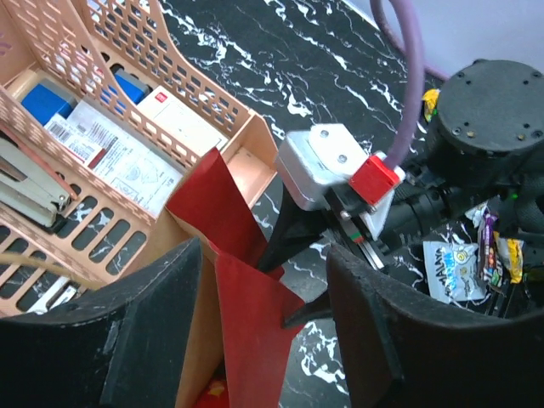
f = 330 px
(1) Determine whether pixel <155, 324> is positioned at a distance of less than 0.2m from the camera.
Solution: yep
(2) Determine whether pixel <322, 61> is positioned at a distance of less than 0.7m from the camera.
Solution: yep
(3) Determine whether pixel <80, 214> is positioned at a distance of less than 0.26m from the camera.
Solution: nope
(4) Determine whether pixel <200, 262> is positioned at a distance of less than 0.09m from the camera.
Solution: nope
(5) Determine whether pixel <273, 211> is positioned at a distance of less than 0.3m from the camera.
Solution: nope
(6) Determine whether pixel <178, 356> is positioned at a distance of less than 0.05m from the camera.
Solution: nope
